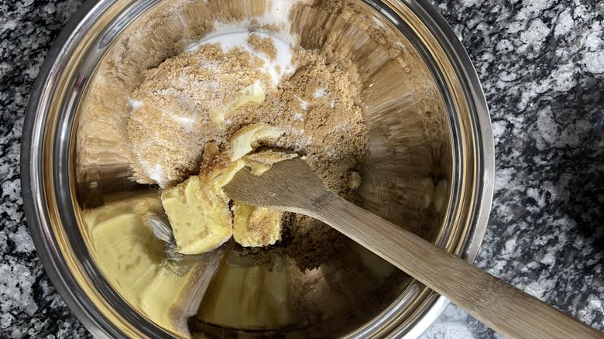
The estimated width of the butter chunk at pixel (197, 216) is 41 millimeters.
The estimated width of the brown sugar at pixel (285, 107) is 140 millimeters.
Measured from the camera, the brown sugar at pixel (285, 107) is 427 millimeters away.
